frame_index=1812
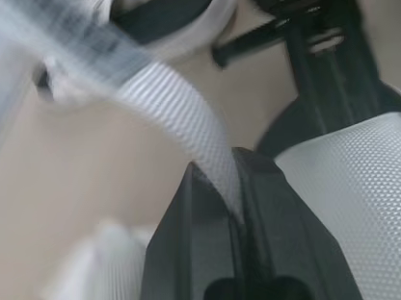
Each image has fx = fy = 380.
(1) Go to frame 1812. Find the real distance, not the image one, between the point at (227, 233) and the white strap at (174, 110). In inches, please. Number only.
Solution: 0.9
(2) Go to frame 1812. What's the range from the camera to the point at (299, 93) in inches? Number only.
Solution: 6.7
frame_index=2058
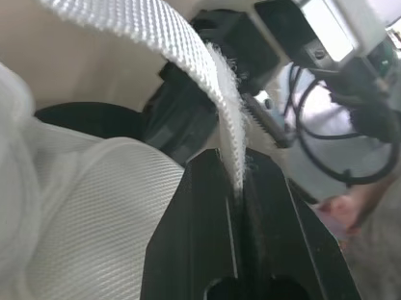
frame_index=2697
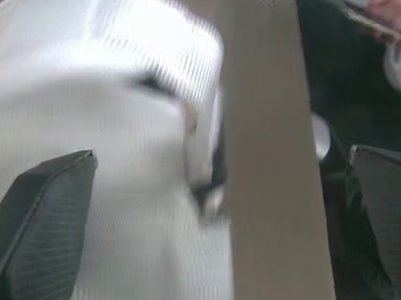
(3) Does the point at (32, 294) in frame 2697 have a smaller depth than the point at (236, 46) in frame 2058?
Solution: yes
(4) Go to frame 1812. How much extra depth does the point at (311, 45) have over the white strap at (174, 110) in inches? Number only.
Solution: 4.0
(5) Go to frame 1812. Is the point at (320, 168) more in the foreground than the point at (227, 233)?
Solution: no
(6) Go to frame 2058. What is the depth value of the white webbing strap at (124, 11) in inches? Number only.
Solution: 2.7
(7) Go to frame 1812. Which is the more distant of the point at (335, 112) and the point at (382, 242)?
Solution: point at (335, 112)
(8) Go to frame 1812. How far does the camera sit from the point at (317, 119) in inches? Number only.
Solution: 6.3
